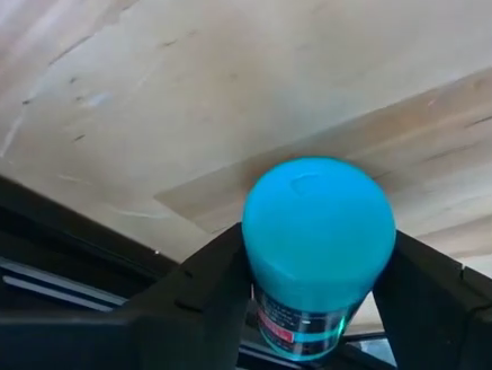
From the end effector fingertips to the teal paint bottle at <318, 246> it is four centimetres.
